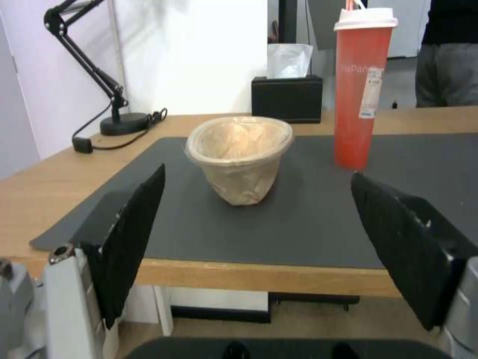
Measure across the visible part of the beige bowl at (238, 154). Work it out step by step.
True size ≈ 12.9 cm
Edge pixels: (191, 133), (276, 171)
Size in pixels = √((276 - 191)² + (171 - 133)²) = 93 px
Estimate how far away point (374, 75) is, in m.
0.364
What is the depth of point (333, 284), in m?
0.243
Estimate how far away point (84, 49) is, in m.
0.833
